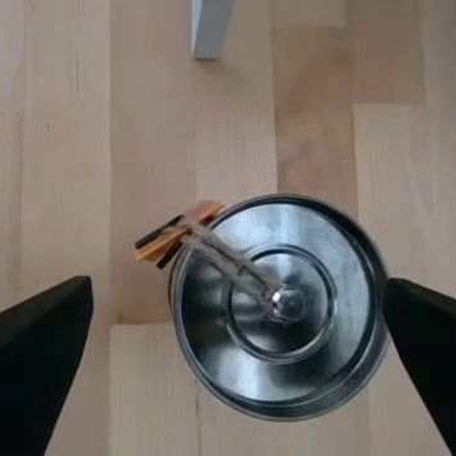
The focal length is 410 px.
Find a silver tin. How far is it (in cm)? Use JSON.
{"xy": [286, 369], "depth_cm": 12.9}
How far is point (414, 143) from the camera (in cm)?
24.2
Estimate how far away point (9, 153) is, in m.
0.22
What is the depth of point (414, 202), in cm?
23.9
